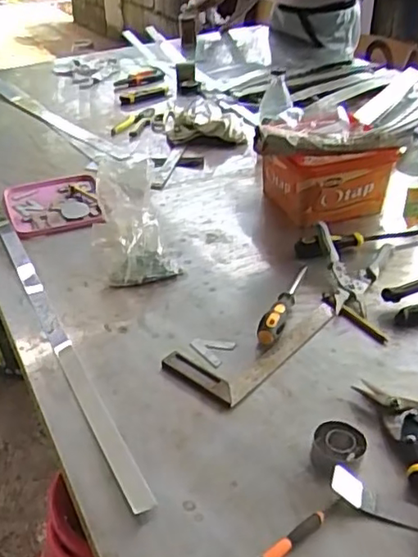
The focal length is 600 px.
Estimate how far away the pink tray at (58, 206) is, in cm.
113.9
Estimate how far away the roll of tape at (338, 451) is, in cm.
64.0
